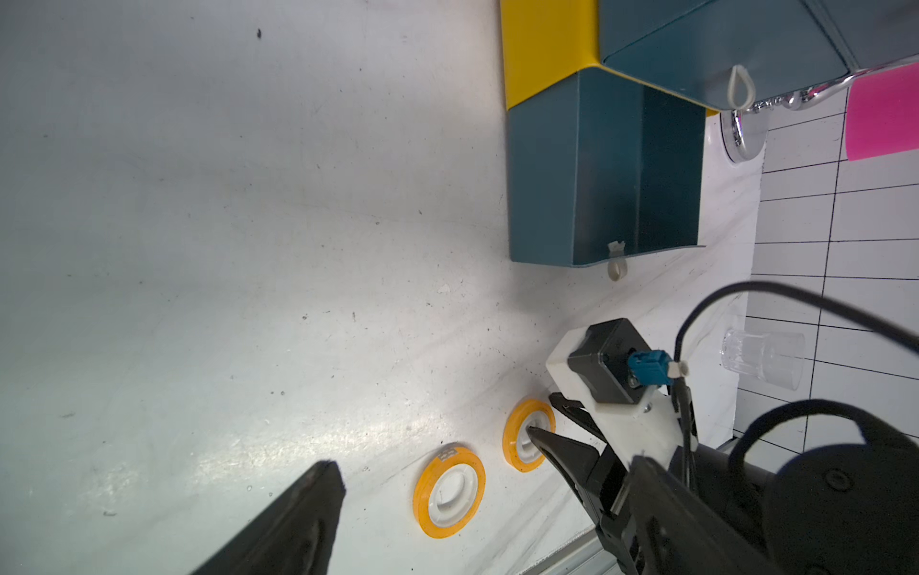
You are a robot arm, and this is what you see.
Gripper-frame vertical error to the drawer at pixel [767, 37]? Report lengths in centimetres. You'd move 11.9 cm up.
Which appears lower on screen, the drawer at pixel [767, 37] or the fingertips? The fingertips are lower in the 2D image.
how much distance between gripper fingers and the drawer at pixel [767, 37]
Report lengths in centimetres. Estimated at 22.5 cm.
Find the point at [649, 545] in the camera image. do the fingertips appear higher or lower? The fingertips are higher in the camera image.
